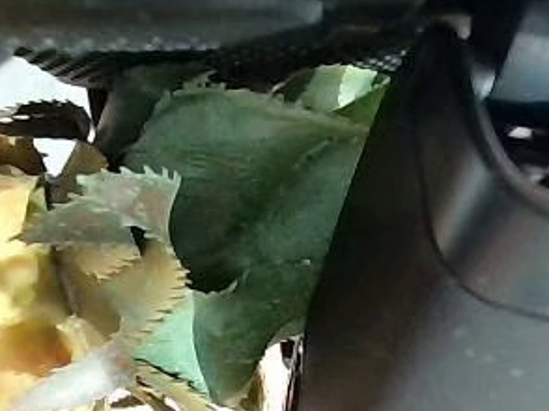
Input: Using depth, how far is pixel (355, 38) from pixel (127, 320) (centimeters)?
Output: roughly 5.2 centimetres
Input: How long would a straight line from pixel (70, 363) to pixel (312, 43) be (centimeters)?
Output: roughly 6.1 centimetres
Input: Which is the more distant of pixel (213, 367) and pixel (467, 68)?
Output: pixel (213, 367)
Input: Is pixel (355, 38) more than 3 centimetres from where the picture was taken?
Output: yes
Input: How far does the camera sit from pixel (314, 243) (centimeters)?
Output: roughly 8.1 centimetres
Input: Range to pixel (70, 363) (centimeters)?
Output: roughly 8.7 centimetres
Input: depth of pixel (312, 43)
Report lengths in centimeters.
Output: roughly 6.5 centimetres
